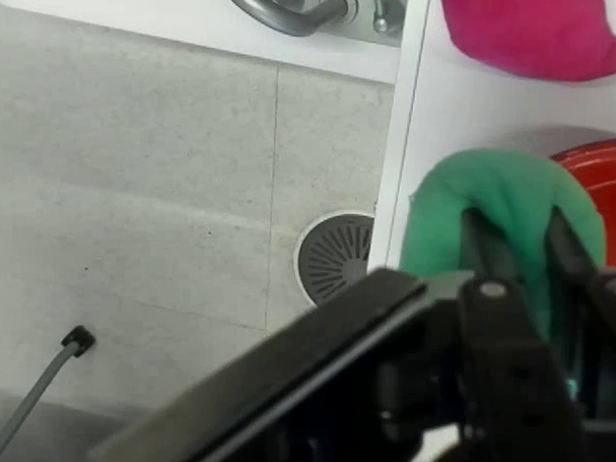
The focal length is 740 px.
- depth of the green plush toy near (488, 172) (cm): 17.3
- the surface at (16, 379) camera range (cm): 176.9
- line length the surface at (134, 43) to the green plush toy near (488, 172) (cm): 124.2
- more distant: the surface at (227, 436) or the surface at (134, 43): surface at (134, 43)
- lens-to-surface at (521, 44) distance (cm): 26.8
- camera-to-surface at (606, 274) distance (cm): 13.1
- the surface at (227, 65) camera distance (cm): 128.1
